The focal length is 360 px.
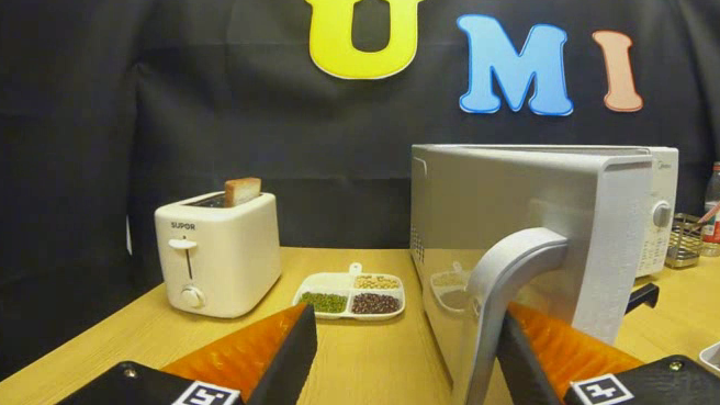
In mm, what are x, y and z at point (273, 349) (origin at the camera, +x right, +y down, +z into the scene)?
(-32, 60, 116)

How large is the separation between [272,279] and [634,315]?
523 millimetres

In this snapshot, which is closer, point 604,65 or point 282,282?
point 282,282

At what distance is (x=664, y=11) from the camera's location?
0.707 m

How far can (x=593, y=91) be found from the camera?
2.569 feet

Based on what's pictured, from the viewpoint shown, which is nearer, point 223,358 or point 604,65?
point 223,358

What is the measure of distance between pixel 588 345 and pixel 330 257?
624 mm

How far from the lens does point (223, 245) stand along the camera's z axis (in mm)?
412

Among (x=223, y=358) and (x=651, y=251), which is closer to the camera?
(x=223, y=358)

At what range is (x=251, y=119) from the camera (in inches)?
32.08

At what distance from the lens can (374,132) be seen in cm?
82.3

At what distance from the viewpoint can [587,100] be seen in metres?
0.787

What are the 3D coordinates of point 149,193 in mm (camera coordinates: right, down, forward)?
(-543, -11, 815)

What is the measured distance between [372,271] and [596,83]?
2.681ft

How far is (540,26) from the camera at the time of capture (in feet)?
2.532

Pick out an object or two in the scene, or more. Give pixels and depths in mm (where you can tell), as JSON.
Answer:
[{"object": "curved grey handle", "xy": [494, 339], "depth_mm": 131}, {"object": "microwave", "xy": [554, 224]}, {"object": "white divided dish", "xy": [351, 295], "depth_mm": 492}, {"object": "white toaster", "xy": [216, 251], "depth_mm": 409}, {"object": "small wire rack", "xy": [684, 240]}]

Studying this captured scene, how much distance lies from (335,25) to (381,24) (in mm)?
116

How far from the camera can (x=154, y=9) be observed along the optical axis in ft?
2.456
